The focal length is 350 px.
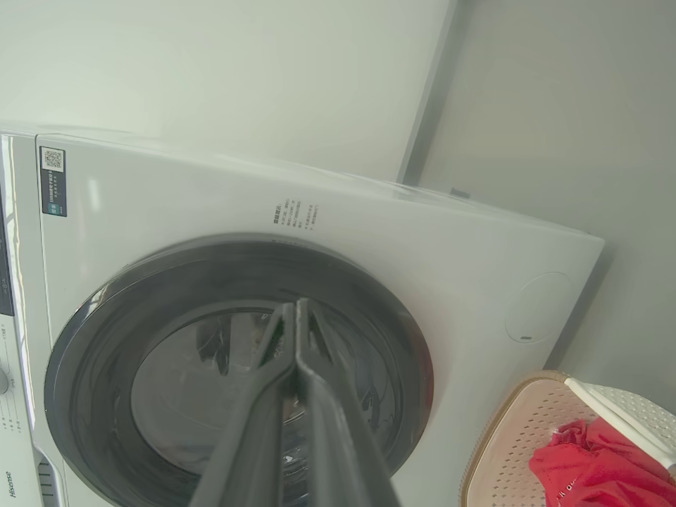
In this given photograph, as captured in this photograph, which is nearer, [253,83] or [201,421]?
[201,421]

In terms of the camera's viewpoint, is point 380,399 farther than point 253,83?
No

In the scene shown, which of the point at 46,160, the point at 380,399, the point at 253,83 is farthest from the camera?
the point at 253,83

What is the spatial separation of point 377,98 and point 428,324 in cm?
65.5

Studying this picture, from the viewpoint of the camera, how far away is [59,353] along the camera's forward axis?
1.001 ft

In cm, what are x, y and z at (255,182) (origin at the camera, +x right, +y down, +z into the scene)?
(-8.0, -6.9, 33.6)

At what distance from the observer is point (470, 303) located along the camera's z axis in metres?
0.453

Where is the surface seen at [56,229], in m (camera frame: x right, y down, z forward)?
(-0.263, -0.024, 0.297)

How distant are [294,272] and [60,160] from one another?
234 millimetres

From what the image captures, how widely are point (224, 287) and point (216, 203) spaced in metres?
0.085

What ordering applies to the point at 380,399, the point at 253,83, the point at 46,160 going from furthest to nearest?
1. the point at 253,83
2. the point at 380,399
3. the point at 46,160

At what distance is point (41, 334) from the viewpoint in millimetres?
320

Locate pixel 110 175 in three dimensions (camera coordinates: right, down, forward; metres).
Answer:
(-0.206, -0.071, 0.297)

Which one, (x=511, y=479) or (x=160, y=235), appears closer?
(x=160, y=235)

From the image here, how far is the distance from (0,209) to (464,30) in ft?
3.253

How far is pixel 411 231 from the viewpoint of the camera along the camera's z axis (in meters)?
0.396

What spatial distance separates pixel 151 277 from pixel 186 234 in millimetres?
54

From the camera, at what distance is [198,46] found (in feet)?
2.478

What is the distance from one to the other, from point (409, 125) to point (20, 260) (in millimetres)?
875

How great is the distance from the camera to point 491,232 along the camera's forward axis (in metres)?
0.430

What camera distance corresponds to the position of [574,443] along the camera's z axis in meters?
0.434

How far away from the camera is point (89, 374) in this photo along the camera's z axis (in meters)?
0.325

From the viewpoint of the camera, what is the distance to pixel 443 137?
37.84 inches
